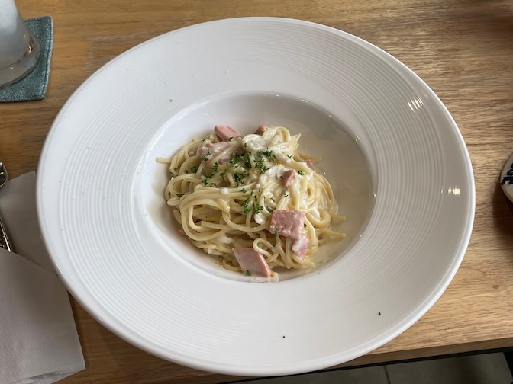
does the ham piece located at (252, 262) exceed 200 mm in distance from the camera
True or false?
True

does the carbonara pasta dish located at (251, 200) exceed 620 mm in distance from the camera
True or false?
False

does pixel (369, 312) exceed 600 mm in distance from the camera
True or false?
False

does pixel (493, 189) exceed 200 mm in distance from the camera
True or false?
True

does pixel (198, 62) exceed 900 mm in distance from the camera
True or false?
False

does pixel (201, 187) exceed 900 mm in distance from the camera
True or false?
False

